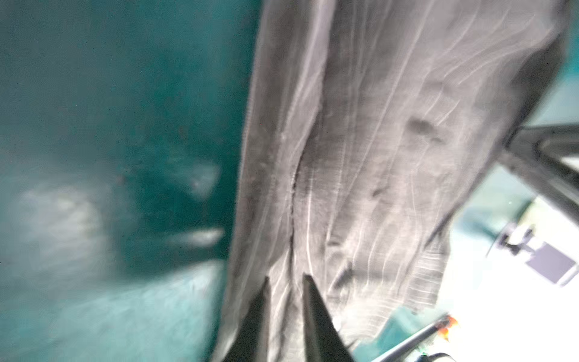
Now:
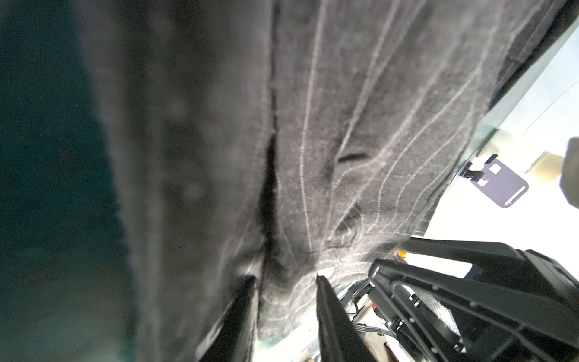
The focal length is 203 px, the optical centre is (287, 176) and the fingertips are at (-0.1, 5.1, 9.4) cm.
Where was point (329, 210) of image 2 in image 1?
[325, 274]
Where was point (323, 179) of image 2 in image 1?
[319, 254]
